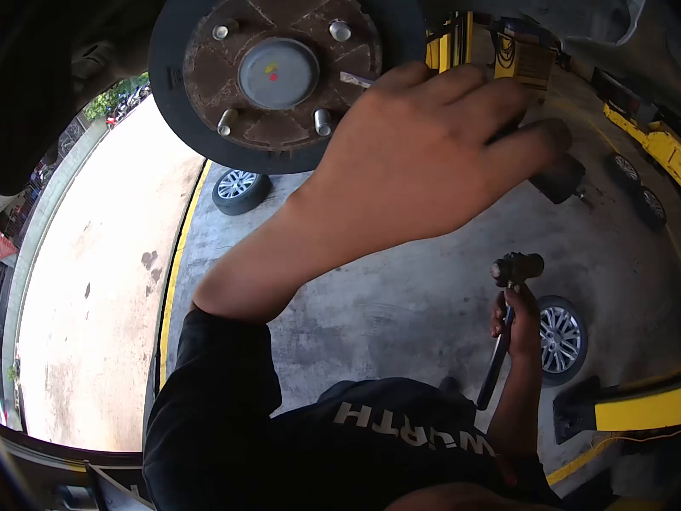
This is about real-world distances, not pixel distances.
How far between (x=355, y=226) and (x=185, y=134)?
17.3 centimetres

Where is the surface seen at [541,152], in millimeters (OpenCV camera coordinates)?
(89, -46, 84)

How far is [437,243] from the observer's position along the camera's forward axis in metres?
1.563

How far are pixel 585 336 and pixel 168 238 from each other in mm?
3498

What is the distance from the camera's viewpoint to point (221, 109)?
0.159 metres

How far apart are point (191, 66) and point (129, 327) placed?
2555 mm

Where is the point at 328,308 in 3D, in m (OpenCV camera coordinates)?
(-0.078, 0.331, 1.627)

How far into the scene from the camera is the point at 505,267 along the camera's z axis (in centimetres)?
33.5

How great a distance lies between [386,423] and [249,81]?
34.3cm

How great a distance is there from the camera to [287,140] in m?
0.197

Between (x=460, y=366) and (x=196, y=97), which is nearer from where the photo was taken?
(x=196, y=97)

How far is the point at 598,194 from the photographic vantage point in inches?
68.13

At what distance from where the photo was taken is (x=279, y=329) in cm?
158.2

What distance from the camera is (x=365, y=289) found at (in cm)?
164.1

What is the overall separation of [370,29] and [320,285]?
1.591 meters

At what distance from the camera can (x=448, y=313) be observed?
1.471m

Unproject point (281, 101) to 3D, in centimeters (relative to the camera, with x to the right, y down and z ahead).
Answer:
(-4.0, -10.2, 14.9)

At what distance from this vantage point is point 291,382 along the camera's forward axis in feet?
4.571

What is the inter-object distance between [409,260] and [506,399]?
1.301 metres
